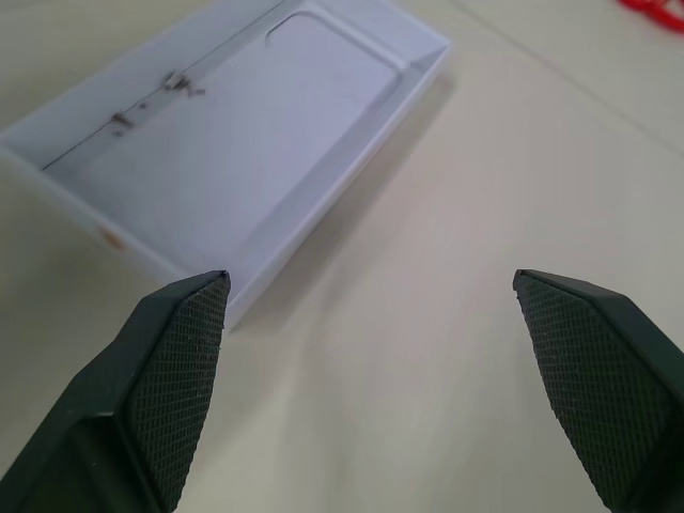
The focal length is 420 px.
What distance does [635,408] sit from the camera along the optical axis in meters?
0.062

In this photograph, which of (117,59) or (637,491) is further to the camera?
(117,59)

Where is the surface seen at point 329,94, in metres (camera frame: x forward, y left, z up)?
(0.229, 0.004, 0.088)

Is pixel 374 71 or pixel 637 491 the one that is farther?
pixel 374 71

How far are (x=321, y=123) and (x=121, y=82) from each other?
0.097 meters

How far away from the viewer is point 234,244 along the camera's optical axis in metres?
0.175

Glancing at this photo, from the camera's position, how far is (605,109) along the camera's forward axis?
29.0cm

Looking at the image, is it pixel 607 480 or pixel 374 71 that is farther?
pixel 374 71

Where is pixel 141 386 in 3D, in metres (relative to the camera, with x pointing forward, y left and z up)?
(0.059, 0.028, -0.018)

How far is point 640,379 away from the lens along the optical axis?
61 millimetres

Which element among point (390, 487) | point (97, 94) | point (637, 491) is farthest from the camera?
point (97, 94)

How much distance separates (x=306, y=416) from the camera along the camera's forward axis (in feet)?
0.500

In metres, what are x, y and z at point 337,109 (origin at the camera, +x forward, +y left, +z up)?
(0.225, 0.000, 0.079)

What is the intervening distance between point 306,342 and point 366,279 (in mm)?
39

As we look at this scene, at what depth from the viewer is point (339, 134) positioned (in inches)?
8.58

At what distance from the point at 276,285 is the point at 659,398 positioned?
135 millimetres

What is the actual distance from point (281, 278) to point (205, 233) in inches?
1.43

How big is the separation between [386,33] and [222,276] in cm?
20.4

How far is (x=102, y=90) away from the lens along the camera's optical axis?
19.2cm

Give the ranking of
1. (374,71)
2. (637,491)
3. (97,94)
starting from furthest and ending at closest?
(374,71)
(97,94)
(637,491)

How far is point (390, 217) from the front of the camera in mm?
204

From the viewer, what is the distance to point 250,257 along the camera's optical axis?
0.175m
